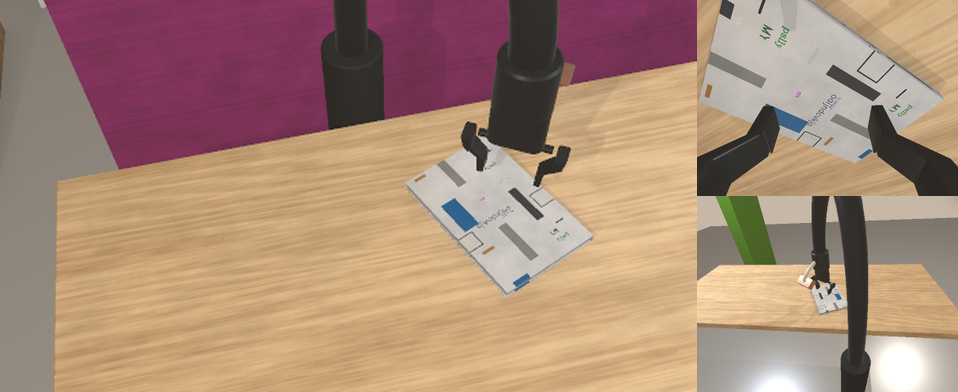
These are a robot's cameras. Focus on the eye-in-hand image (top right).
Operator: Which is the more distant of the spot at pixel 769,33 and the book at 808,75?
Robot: The book at 808,75.
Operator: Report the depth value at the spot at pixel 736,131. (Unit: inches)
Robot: 8.1 inches.
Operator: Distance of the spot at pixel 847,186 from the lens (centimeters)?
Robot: 29.6 centimeters.
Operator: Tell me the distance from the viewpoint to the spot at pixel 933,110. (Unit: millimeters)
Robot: 182 millimeters.
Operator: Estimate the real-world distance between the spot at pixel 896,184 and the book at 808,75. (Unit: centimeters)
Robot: 26.0 centimeters.
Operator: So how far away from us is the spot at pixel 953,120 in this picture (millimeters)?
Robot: 191 millimeters.
